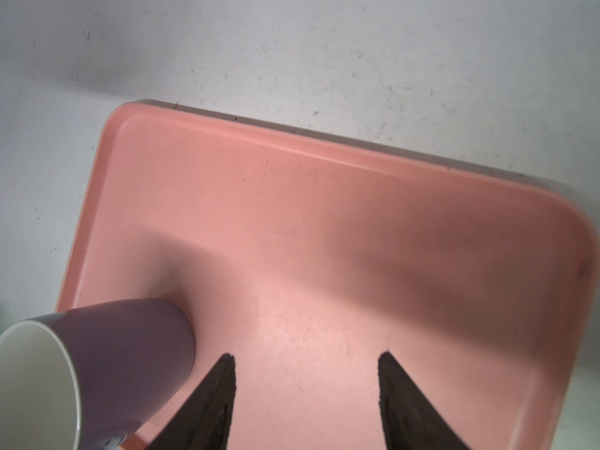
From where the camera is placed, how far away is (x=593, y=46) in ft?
0.46

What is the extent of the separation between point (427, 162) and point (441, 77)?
0.06 meters

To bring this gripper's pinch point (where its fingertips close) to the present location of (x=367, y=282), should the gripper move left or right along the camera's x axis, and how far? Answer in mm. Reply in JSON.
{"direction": "right", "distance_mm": 43}

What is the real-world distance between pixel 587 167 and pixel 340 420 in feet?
0.68

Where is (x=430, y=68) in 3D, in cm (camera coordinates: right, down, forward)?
(8.9, -10.0, 16.9)

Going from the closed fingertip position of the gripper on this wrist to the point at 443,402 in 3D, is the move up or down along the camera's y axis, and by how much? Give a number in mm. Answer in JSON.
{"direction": "down", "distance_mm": 51}

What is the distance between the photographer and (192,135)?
226 millimetres

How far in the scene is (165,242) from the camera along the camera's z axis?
0.749 ft

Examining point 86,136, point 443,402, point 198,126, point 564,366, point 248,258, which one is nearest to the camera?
point 564,366

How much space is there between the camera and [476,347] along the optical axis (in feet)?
0.49

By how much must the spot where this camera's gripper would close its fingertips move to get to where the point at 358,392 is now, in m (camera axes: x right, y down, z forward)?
(0.037, 0.055, 0.073)

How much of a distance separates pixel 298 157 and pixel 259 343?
0.14m

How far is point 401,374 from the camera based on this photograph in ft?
0.26

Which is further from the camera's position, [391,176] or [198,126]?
[198,126]

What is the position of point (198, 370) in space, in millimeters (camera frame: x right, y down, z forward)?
(-82, 111, 210)

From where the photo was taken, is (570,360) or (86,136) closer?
(570,360)

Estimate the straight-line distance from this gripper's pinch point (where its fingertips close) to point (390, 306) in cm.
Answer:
9.0

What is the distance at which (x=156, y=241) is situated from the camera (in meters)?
0.23

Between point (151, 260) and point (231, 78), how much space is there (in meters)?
0.17

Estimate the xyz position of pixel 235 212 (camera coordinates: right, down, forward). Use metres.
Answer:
(-0.052, -0.010, 0.207)

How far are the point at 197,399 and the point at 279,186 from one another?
14.5 cm

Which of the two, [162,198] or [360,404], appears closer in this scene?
[360,404]

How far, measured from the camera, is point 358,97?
0.603 feet

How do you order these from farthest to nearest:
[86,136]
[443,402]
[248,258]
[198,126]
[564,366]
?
[86,136], [198,126], [248,258], [443,402], [564,366]

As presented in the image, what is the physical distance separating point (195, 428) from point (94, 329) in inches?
5.23

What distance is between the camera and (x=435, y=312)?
0.16m

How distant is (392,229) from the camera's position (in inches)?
6.61
